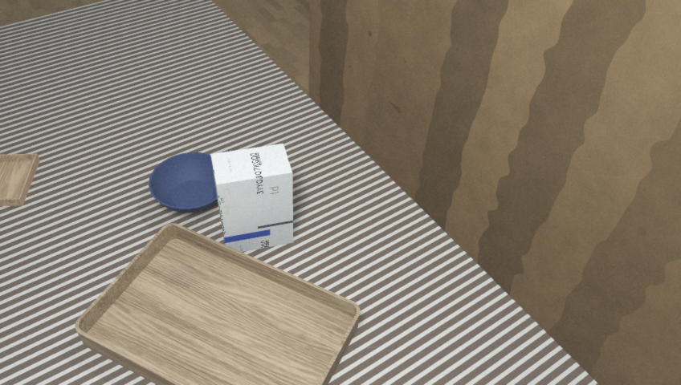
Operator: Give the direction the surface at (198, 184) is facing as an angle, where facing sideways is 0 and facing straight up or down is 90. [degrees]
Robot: 89 deg
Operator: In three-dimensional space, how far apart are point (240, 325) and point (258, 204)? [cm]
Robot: 15.5 cm
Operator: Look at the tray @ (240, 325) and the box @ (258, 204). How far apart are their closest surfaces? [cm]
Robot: 0.6 cm
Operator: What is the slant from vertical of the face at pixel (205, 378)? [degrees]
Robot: 90 deg
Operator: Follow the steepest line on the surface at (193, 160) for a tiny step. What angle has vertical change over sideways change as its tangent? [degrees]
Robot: 62 deg
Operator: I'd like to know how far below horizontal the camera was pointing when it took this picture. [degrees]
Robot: 47 deg
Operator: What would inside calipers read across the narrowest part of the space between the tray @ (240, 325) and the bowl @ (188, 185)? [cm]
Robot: 2.4 cm
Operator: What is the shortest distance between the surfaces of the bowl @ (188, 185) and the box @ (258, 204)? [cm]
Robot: 1.7 cm
